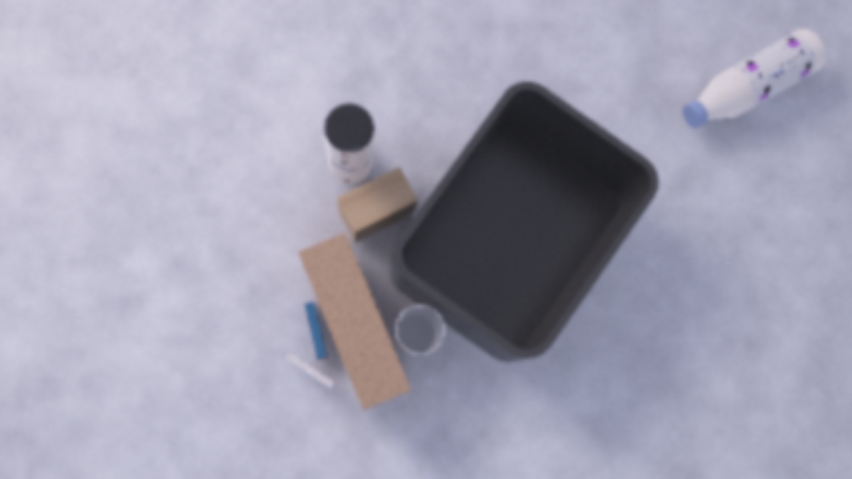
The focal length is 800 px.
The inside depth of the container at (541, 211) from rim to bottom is 10.2 centimetres.
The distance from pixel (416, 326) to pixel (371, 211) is 14.8 centimetres.
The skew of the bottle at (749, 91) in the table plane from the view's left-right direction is 30°.
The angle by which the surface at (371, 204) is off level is 1°.
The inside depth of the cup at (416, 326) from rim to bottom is 7.1 centimetres.
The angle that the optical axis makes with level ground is 78°.
